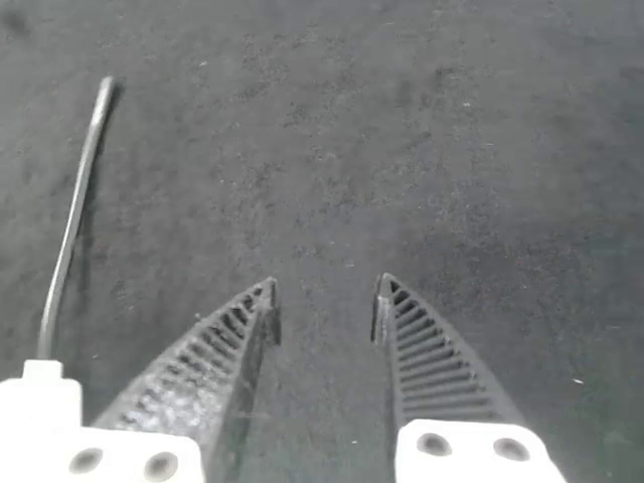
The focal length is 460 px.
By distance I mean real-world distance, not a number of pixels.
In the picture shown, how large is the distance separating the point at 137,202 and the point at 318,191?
8.2cm

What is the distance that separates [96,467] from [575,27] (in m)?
0.228

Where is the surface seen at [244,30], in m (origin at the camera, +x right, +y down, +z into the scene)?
(-0.034, -0.097, 0.217)

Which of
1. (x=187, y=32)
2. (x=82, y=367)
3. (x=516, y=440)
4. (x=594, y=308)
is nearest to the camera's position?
(x=516, y=440)

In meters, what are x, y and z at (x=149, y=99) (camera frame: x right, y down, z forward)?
(-0.079, -0.064, 0.217)

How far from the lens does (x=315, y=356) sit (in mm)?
179

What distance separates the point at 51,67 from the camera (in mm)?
229

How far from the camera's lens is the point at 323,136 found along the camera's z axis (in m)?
0.200

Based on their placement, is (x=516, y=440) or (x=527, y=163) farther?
(x=527, y=163)

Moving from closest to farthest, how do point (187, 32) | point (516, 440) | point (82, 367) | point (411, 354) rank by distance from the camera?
1. point (516, 440)
2. point (411, 354)
3. point (82, 367)
4. point (187, 32)

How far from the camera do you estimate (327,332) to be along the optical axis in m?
0.180

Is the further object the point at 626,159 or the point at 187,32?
the point at 187,32

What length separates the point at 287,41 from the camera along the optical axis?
0.698 ft

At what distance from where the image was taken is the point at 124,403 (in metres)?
0.086

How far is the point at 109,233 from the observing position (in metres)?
0.205

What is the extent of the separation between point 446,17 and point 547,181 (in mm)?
86

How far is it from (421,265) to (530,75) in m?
0.093

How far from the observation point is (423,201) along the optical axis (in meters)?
0.187

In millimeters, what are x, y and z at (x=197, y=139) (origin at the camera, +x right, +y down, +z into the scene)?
(-54, -43, 209)

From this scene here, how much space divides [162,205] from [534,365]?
6.46 inches

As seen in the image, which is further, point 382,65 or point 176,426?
point 382,65

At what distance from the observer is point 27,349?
19.8 centimetres

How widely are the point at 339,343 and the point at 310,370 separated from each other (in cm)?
1.5
